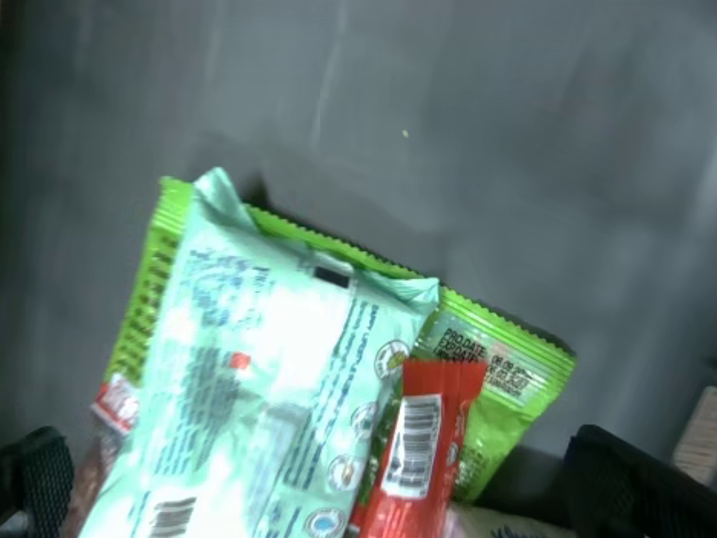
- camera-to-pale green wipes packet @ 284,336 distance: 143 millimetres.
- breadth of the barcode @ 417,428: 14 millimetres.
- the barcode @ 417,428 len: 32 millimetres.
